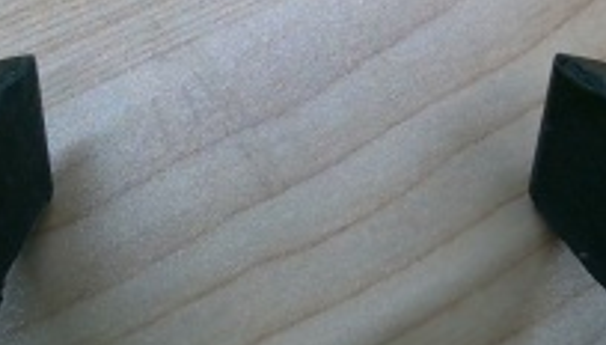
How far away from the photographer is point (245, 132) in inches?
4.22

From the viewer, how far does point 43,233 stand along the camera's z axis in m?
0.098

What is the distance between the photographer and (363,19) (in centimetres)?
11.7

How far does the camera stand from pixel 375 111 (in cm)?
11.1

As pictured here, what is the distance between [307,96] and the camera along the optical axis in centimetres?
11.1

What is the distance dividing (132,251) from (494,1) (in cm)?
7.9

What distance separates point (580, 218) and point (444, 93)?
33mm

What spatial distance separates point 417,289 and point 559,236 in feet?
0.073

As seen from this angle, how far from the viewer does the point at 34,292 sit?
0.095 meters

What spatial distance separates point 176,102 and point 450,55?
0.049m

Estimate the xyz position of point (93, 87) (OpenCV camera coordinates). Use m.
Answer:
(-0.036, -0.014, 0.107)

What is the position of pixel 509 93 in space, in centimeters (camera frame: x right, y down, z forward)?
(3.6, -1.4, 11.5)

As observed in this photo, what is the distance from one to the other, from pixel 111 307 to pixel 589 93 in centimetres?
7.3

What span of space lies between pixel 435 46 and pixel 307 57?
23 millimetres

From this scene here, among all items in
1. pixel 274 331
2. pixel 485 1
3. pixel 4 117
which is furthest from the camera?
pixel 485 1

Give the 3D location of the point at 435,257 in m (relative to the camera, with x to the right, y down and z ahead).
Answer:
(0.020, 0.013, 0.103)

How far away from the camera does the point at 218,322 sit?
3.81 inches

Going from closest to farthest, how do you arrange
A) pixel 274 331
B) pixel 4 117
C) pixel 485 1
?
pixel 4 117 → pixel 274 331 → pixel 485 1

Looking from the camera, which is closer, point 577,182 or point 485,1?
point 577,182

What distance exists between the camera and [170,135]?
0.347 ft

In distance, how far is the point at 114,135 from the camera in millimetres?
105

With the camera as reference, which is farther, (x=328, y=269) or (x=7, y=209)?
(x=328, y=269)
